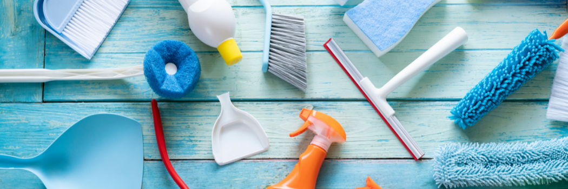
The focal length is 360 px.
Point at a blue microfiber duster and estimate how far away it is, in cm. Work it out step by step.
Position in the image: (506, 78)
Endpoints: (455, 122), (554, 40)
Apparent size = sqrt((554 - 455)**2 + (122 - 40)**2) = 129 px
Real size ~ 21.0 cm
Depth = focal length * real size / apparent size = 360 * 21.0 / 129 = 58.6 cm
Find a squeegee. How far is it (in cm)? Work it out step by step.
Position in the image: (396, 82)
Endpoints: (368, 100), (467, 34)
Apparent size = sqrt((467 - 368)**2 + (100 - 34)**2) = 119 px
Real size ~ 20.0 cm
Depth = focal length * real size / apparent size = 360 * 20.0 / 119 = 60.5 cm
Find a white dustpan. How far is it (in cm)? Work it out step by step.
Position in the image: (236, 134)
Endpoints: (223, 93), (243, 157)
Apparent size = sqrt((243 - 223)**2 + (157 - 93)**2) = 67 px
Real size ~ 11.6 cm
Depth = focal length * real size / apparent size = 360 * 11.6 / 67 = 62.3 cm
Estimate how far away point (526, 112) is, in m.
0.626
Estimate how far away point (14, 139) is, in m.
0.620
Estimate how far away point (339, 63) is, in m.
0.625
